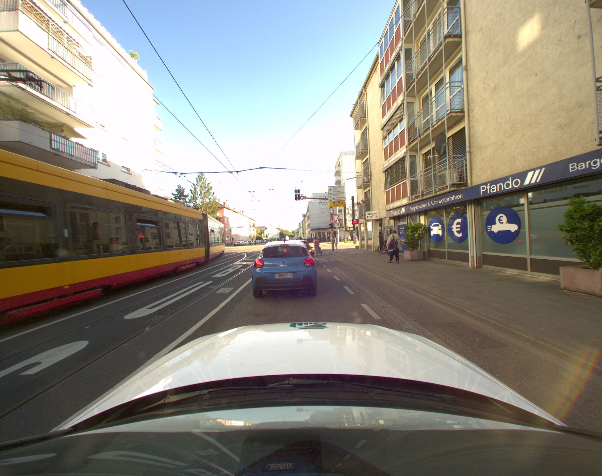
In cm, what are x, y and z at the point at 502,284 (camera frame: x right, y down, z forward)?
(493, 119, 563)

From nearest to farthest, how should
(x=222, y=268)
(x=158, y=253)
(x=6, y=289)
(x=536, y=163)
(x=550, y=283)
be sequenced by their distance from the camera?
(x=6, y=289) < (x=550, y=283) < (x=536, y=163) < (x=158, y=253) < (x=222, y=268)

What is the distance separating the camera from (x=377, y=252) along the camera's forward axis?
17013mm

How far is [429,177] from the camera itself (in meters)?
9.89

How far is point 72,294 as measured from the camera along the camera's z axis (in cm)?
521

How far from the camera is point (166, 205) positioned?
30.9 feet

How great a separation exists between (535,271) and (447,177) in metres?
4.16

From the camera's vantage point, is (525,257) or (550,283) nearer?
(550,283)

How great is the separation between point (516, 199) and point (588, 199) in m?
5.04

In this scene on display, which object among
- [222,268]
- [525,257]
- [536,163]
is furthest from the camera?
[222,268]

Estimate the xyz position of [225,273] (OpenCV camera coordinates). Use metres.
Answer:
(-3.63, 1.66, 10.27)

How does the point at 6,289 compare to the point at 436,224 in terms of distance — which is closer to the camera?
the point at 6,289

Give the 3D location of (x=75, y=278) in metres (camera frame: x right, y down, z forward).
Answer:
(-5.29, 0.96, 5.18)

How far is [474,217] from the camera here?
8160 millimetres

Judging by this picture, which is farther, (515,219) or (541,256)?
(515,219)

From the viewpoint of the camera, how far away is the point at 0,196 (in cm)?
391

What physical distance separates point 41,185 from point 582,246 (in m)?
11.2

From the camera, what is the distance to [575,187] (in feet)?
22.9

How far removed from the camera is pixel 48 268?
460 cm

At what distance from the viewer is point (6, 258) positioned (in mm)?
4056

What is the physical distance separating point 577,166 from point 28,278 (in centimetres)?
1130

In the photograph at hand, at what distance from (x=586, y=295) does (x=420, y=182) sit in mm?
7764

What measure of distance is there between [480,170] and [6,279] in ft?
40.7
